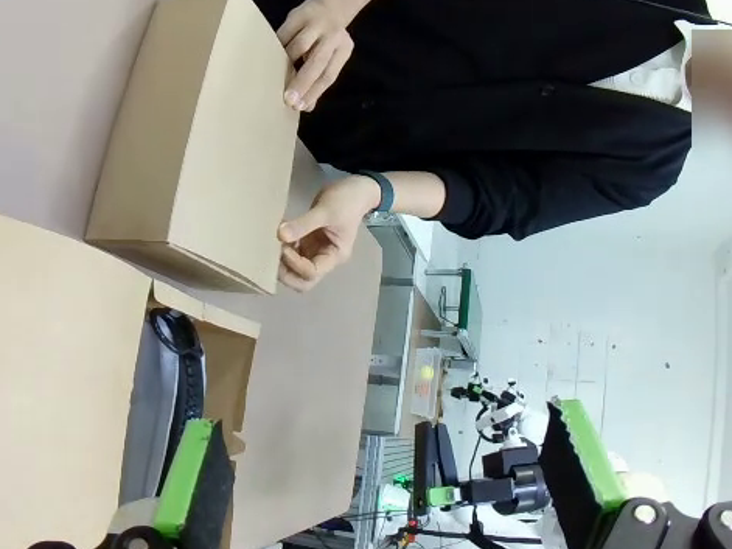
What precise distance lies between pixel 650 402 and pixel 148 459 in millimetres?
3893

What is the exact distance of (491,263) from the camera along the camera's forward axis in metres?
4.222

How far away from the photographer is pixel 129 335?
35.4 cm

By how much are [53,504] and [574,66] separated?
725mm

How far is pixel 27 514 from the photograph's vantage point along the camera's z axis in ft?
0.844

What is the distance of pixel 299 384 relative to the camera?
0.861 meters

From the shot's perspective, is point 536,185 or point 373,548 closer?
point 536,185

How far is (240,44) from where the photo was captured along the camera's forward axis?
0.450 meters

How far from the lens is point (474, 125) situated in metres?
0.734

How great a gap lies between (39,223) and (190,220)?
0.116 metres

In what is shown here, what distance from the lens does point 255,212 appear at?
501 millimetres

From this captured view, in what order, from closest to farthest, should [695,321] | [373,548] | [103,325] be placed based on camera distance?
[103,325] < [373,548] < [695,321]

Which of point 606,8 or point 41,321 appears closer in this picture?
point 41,321

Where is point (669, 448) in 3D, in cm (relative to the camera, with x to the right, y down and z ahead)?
(211.2, 120.3, 340.5)

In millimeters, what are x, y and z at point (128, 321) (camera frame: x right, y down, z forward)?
(-159, 31, 353)

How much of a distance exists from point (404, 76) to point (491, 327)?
351.2 centimetres

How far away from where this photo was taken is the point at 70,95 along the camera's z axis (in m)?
0.380

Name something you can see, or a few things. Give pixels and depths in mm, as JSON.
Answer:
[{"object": "cardboard box", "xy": [196, 132], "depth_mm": 406}]
